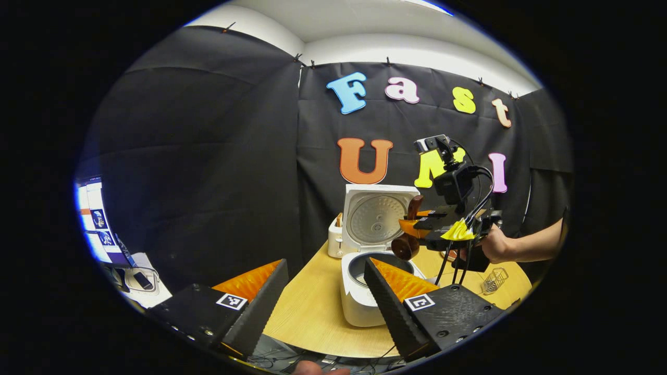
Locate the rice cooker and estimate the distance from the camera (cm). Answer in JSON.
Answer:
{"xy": [365, 291], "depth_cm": 27.8}

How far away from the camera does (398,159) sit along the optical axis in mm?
860

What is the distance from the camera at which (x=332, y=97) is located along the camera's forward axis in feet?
2.90

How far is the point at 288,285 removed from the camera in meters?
0.45

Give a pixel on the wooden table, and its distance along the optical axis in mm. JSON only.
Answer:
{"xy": [313, 312], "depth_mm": 337}

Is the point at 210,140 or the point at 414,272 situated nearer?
the point at 414,272

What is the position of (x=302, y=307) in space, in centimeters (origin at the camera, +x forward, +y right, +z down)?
(35.5, -8.8, 37.9)

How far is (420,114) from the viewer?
786 mm

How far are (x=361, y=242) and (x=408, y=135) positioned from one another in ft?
2.36

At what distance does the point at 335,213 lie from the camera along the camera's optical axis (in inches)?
36.86

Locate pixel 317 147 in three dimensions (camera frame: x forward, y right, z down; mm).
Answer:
(918, -94, -278)

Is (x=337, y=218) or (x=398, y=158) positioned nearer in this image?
(x=337, y=218)

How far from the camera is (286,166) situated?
2.804ft

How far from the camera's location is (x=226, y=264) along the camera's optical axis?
57.6cm

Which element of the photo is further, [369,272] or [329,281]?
[329,281]

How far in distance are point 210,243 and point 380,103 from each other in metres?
1.20

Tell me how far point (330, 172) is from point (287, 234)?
0.46m

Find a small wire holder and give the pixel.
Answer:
[493,281]

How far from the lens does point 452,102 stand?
689mm

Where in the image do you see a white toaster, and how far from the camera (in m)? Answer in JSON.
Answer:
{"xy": [335, 239], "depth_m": 0.639}

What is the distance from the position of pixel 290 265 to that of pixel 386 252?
0.68 metres
